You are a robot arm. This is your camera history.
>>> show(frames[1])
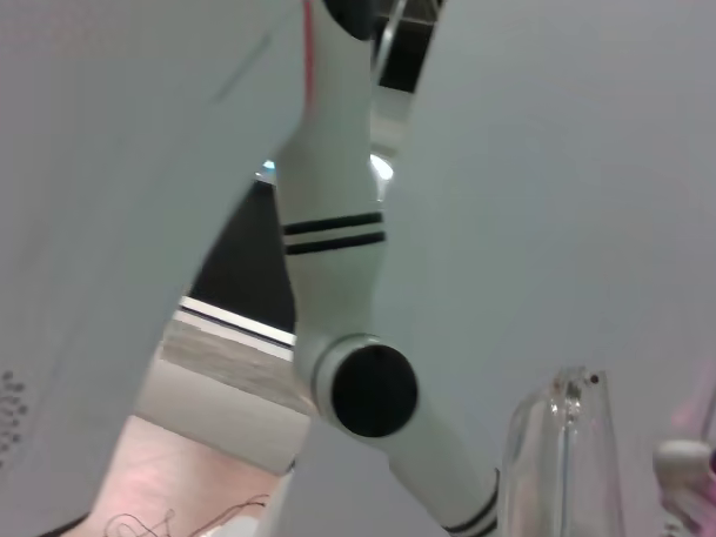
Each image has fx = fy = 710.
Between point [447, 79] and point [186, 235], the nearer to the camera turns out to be point [186, 235].
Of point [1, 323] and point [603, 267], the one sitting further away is point [603, 267].
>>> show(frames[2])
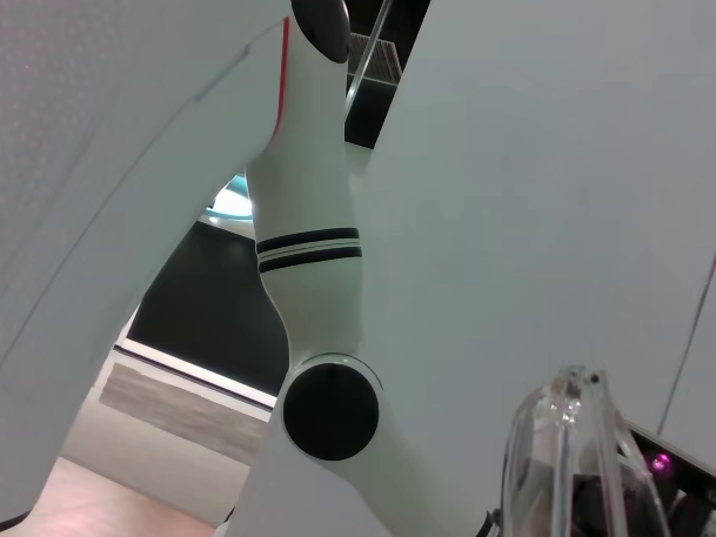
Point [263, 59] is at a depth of 329 millimeters.
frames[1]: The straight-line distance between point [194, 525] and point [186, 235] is 2070 millimeters.
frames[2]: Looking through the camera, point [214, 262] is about 4307 millimeters away.
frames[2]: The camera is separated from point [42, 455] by 286 millimeters.
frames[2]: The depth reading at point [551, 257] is 755 millimeters.
